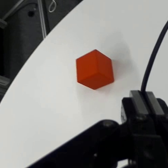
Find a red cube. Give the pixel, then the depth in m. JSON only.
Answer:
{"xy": [94, 70], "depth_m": 0.445}

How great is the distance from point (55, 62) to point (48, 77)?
0.041 meters

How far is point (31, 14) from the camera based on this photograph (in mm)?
2891

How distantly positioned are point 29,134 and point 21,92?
0.458 ft

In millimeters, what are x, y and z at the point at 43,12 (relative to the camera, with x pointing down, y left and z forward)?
(-746, 416, 2587)

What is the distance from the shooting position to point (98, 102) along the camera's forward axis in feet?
1.571

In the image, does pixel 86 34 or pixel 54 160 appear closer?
pixel 54 160

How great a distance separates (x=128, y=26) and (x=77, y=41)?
0.483 feet

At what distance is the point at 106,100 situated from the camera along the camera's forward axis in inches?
18.42

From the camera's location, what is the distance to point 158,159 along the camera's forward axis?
0.293 feet

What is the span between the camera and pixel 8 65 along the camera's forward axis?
2920 millimetres

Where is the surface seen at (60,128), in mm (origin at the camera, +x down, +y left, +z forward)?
(97, 50, 538)

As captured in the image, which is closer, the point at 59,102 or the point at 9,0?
the point at 59,102

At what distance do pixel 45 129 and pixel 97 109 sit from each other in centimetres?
16.1

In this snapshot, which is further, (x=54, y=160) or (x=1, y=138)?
(x=1, y=138)

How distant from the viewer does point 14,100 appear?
733mm

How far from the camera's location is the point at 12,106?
72.8cm

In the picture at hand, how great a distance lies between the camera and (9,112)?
727mm

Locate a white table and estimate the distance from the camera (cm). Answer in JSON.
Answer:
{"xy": [35, 109], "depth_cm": 63.1}
